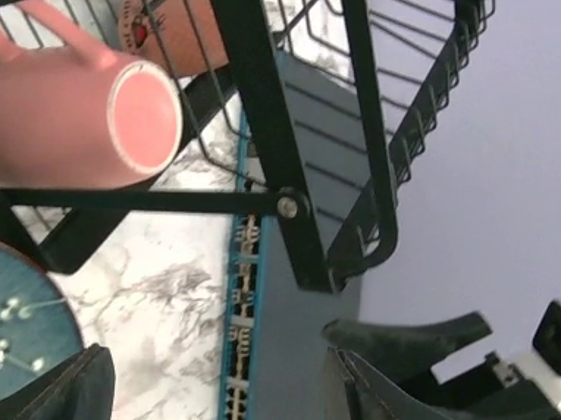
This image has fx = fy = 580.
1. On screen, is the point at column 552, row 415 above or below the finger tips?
Below
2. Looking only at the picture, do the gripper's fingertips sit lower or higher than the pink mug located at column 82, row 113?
Lower
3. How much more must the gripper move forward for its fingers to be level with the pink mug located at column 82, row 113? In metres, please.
Around 0.167 metres
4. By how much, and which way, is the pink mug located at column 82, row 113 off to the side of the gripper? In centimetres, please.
7.2 centimetres left
